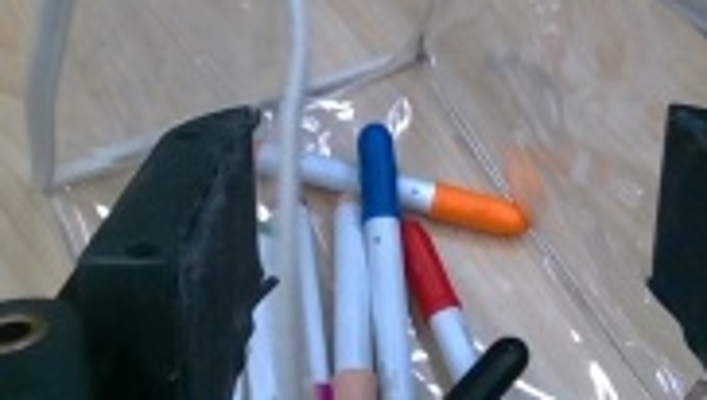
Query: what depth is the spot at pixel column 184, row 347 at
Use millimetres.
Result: The depth is 72 mm.
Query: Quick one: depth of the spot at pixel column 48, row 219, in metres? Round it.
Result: 0.37 m, roughly.
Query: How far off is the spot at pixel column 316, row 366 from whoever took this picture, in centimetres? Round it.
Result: Looks like 34 cm.
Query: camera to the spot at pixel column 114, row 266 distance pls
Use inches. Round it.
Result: Roughly 3 in.
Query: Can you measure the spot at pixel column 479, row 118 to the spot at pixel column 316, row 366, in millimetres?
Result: It comes to 161 mm.
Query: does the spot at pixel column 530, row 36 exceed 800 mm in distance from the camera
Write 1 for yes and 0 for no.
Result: 0
